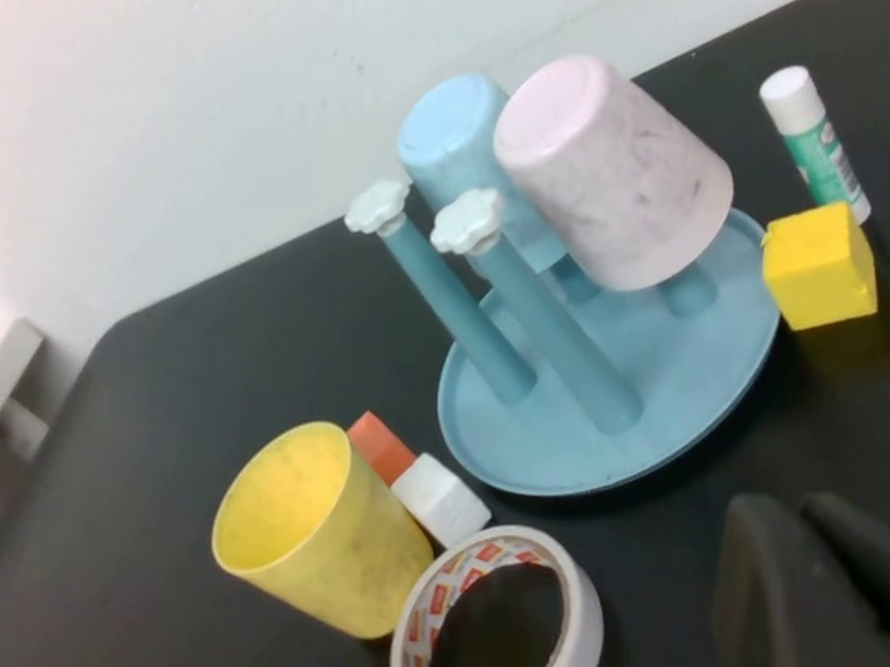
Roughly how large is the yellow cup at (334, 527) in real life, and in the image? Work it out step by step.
Physical size: about 8.9 cm
Edges: (239, 474), (418, 575)
Size in the image = sqrt((418 - 239)^2 + (575 - 474)^2) = 206 px
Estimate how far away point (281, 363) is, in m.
0.619
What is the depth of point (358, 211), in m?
0.405
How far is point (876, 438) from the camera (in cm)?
34.1
